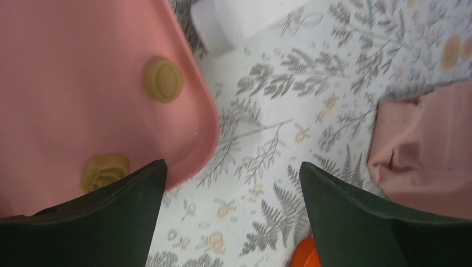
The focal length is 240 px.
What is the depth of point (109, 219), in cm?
8.2
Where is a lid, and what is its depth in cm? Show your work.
Pixel: (217, 43)
Edges: (197, 33), (220, 23)
Span in pixels = √((220 − 197)² + (33 − 23)²) = 25 px
Physical span ≈ 1.4 cm
Distance = focal length × physical span ÷ span in pixels = 240 × 1.4 ÷ 25 = 13.4 cm
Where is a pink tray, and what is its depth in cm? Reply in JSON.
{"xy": [79, 111], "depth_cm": 12.3}
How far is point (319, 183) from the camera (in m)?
0.116
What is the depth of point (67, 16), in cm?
11.1
